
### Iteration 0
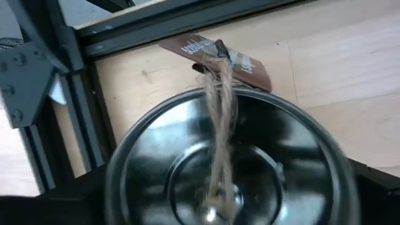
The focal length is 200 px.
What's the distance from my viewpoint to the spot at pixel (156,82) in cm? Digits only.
15.9
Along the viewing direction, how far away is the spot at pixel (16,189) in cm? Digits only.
21.6
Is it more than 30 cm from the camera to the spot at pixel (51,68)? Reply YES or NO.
NO
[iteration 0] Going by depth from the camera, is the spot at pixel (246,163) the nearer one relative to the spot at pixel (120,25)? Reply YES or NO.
YES
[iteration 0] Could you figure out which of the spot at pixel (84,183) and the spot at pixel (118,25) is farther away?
spot at pixel (118,25)

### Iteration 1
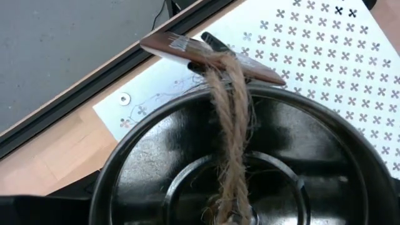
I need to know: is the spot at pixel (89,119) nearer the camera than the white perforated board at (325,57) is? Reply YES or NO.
NO
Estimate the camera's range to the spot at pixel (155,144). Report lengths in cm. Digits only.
7.9
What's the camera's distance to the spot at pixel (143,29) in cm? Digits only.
113.6
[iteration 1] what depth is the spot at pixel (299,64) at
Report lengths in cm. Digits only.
15.2
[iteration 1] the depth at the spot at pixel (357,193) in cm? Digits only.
6.5
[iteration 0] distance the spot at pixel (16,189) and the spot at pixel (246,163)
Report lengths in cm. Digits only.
26.3
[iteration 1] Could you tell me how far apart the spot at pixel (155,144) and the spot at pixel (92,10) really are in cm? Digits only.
135.7
